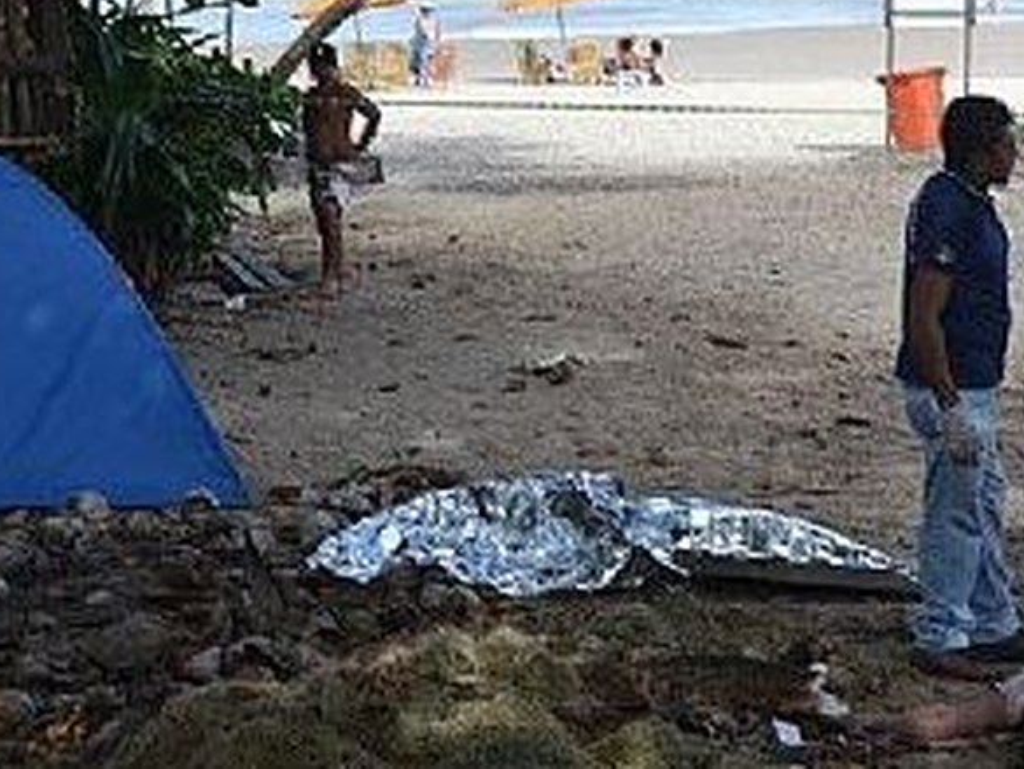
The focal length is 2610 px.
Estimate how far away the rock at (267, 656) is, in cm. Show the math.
Edges: (224, 650), (303, 664)
True size: about 18.8 cm
Apparent size = sqrt((303 - 224)^2 + (664 - 650)^2) = 80 px
Distance from the camera = focal length * true size / apparent size = 2610 * 18.8 / 80 = 613.4 cm
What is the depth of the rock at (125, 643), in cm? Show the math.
Edges: (91, 662), (170, 629)
True size: about 20.6 cm
Apparent size = sqrt((170 - 91)^2 + (662 - 629)^2) = 86 px
Distance from the camera = focal length * true size / apparent size = 2610 * 20.6 / 86 = 625.2 cm
